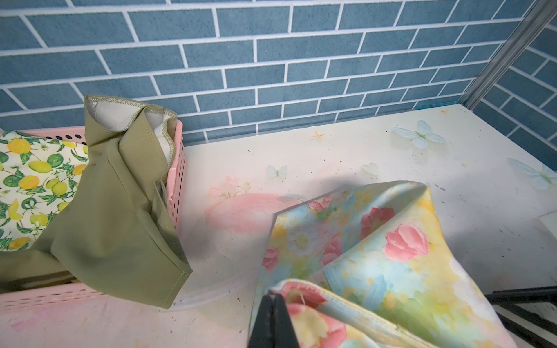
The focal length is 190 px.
How much distance separates the camera from point [261, 46], in centimeters? Answer in a sentence. Answer: Point [261, 46] sits about 35 centimeters away.
What's the depth of point [102, 299] in this frame, in centimeters? Tell me briefly. Answer: About 26 centimeters.
What depth does the camera see point [414, 69] at, in centimeters? Answer in a sentence. Answer: The camera is 49 centimeters from point [414, 69].
Point [202, 94] or point [144, 214]: which one is farther away from the camera? Tell me briefly. Answer: Probably point [202, 94].
Please report the distance between the lens and point [263, 175]. [centimeters] Tell me briefly. Answer: Close to 39 centimeters.
What's the distance from my viewpoint to point [336, 174], in centimeters? Answer in a sentence. Answer: Its depth is about 40 centimeters.
